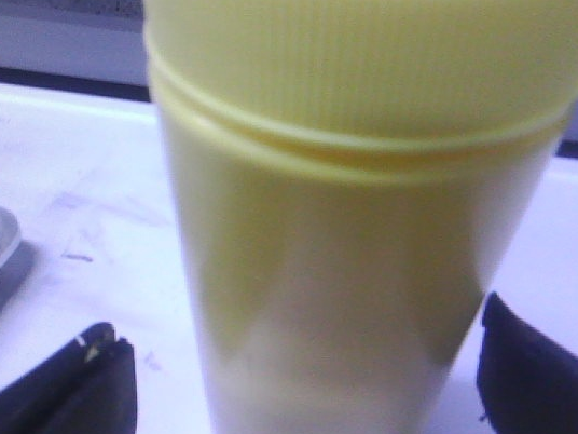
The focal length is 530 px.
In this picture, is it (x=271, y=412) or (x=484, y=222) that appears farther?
(x=271, y=412)

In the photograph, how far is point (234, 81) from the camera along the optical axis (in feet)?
0.269

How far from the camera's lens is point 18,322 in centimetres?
21.4

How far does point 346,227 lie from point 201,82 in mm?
33

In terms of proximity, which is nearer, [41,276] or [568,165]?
[41,276]

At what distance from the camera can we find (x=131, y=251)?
24.5 cm

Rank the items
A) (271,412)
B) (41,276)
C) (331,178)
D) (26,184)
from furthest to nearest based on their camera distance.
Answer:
(26,184), (41,276), (271,412), (331,178)

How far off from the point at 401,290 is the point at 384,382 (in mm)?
28

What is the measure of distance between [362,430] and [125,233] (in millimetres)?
164

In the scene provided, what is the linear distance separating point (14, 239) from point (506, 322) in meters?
0.193

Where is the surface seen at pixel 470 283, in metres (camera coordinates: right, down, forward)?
(0.036, 0.013, 0.105)

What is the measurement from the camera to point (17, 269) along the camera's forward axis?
0.234m

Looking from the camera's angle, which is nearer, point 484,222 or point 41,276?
point 484,222

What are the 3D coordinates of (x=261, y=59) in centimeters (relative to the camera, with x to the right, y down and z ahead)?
(-0.4, -2.3, 7.7)

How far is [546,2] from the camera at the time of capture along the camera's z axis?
0.253 ft

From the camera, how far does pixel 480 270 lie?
0.105 m

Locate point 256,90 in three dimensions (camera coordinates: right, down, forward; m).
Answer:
(-0.005, -0.019, 0.081)

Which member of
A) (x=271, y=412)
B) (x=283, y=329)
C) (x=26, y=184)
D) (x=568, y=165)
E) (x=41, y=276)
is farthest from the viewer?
(x=568, y=165)

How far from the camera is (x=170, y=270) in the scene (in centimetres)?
23.7

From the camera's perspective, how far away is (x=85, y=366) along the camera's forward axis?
0.094m

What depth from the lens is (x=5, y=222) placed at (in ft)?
0.721

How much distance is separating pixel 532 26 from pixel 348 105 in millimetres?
29

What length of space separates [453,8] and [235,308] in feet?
0.221
